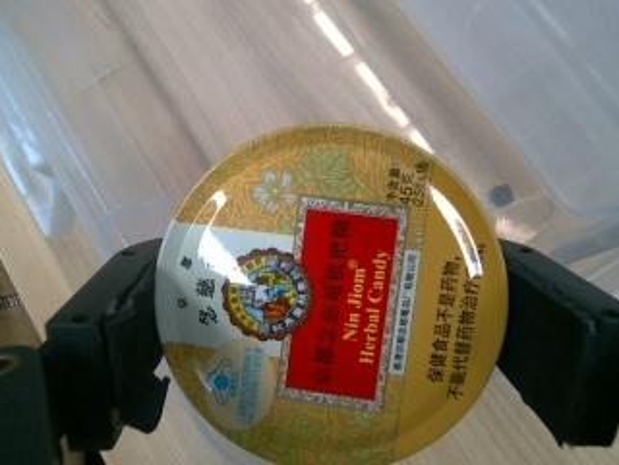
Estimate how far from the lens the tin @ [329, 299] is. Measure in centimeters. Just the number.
7.9
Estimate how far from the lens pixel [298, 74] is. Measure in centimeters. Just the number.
23.8
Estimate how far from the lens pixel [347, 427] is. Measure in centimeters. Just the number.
7.9
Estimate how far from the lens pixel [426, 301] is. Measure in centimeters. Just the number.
7.9
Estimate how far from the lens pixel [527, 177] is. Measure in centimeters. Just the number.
22.6
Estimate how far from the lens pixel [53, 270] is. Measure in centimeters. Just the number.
22.6
